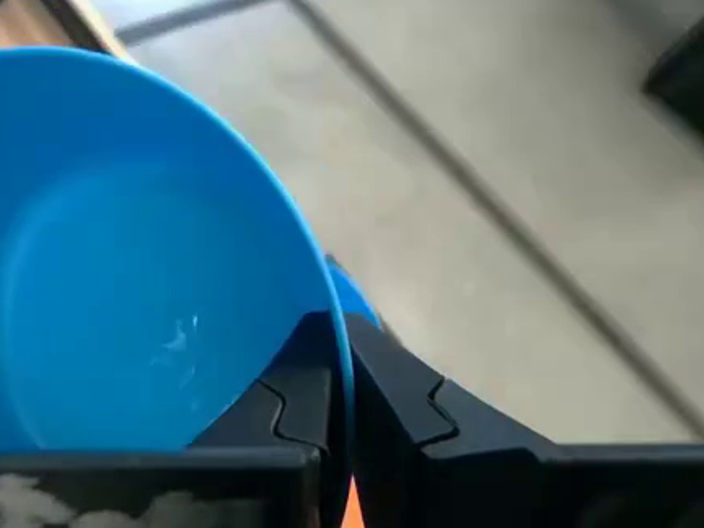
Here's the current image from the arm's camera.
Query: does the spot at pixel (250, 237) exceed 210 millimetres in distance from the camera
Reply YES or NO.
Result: NO
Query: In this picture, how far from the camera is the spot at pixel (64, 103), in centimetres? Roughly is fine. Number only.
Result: 11
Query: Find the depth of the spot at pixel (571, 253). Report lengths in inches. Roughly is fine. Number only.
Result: 70
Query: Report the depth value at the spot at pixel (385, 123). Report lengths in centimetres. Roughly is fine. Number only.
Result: 180
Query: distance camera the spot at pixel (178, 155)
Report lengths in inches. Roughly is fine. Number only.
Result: 5
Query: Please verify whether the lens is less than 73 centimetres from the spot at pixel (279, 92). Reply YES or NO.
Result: NO
